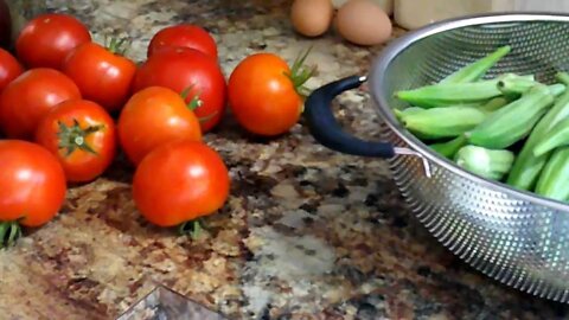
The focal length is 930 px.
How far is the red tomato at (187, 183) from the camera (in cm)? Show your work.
Edge pixels: (132, 183), (229, 183)
Actual span ~ 7.8 cm
Span in pixels = 229 - 132 = 97 px
Distance from the camera = focal length * actual span / span in pixels = 930 * 7.8 / 97 = 74.8 cm
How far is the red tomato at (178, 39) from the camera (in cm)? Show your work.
Edge pixels: (147, 47), (217, 50)
Actual span ~ 7.1 cm
Span in pixels = sqrt((217 - 147)**2 + (50 - 47)**2) = 70 px
Distance from the camera = focal length * actual span / span in pixels = 930 * 7.1 / 70 = 94.3 cm
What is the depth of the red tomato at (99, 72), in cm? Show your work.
Edge pixels: (65, 58), (130, 90)
Actual span ~ 6.9 cm
Span in pixels = sqrt((130 - 65)**2 + (90 - 58)**2) = 72 px
Distance from the camera = focal length * actual span / span in pixels = 930 * 6.9 / 72 = 89.1 cm
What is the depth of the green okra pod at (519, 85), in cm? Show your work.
Edge pixels: (496, 83), (537, 83)
Actual span ~ 3.2 cm
Span in pixels = 537 - 496 = 41 px
Distance from the camera = focal length * actual span / span in pixels = 930 * 3.2 / 41 = 72.6 cm
